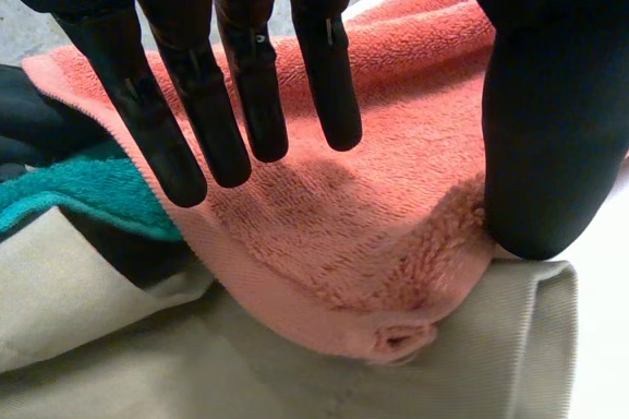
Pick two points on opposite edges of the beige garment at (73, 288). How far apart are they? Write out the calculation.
Actual size ≈ 3.8 cm
Endpoints: (44, 214), (94, 338)
Size in pixels = √((94 − 44)² + (338 − 214)²) = 134 px
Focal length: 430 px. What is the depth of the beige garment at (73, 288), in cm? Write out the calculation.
Distance = focal length × actual size ÷ size in pixels = 430 × 3.8 ÷ 134 = 12.2 cm
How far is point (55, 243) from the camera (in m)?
0.118
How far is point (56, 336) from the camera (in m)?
0.116
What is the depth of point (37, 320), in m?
0.113
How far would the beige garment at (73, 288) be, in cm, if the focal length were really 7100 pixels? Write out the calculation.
Distance = focal length × actual size ÷ size in pixels = 7100 × 3.8 ÷ 134 = 201.3 cm
